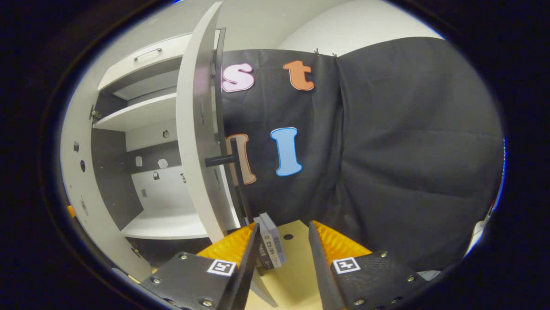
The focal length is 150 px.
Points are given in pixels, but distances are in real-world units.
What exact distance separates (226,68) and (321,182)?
1088 mm

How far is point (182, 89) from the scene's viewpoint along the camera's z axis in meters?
0.100

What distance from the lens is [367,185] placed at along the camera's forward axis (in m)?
0.804

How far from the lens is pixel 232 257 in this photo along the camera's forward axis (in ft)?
0.251

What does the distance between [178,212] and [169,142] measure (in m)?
0.339

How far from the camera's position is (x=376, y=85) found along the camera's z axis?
2.208 feet

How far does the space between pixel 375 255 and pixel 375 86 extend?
0.999 metres

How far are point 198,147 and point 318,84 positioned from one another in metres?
1.035

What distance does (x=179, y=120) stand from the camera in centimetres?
10.2

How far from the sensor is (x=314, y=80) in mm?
908

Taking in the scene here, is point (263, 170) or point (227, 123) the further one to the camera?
point (263, 170)

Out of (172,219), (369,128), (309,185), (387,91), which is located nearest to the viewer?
(172,219)

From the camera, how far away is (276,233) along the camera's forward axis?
508 millimetres

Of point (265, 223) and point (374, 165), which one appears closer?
point (265, 223)

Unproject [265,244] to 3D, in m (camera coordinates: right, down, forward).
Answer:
(-0.041, 0.369, 0.455)

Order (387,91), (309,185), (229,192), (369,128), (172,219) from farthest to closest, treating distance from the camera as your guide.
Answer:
(309,185), (369,128), (387,91), (172,219), (229,192)

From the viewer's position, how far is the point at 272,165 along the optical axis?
90.0cm

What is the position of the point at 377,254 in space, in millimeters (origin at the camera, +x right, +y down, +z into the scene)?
(62, 68, 56)

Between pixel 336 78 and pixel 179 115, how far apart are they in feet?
3.828

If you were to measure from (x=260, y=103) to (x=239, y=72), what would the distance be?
0.277 meters

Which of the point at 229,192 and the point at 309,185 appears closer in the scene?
the point at 229,192

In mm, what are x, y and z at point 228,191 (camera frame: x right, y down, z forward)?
(-119, 103, 357)

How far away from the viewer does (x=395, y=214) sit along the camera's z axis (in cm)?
59.9
